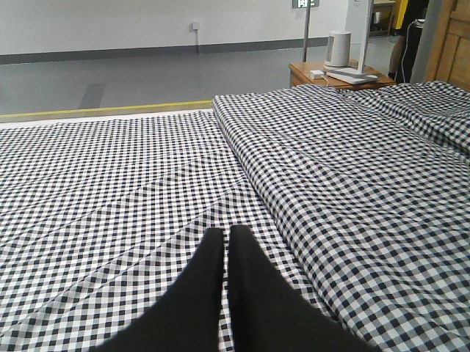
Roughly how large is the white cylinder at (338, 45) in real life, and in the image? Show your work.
Actual span ≈ 18.4 cm
Endpoints: (336, 67), (341, 31)
Span in the image = √((341 − 336)² + (67 − 31)²) = 36 px
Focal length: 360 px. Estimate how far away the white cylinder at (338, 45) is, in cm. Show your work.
Distance from the camera = focal length × actual span / span in the image = 360 × 18.4 / 36 = 184.0 cm
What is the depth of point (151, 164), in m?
1.085
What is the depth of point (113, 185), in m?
0.983
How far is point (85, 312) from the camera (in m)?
0.621
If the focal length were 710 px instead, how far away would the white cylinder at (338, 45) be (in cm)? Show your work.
Distance from the camera = focal length × actual span / span in the image = 710 × 18.4 / 36 = 362.9 cm
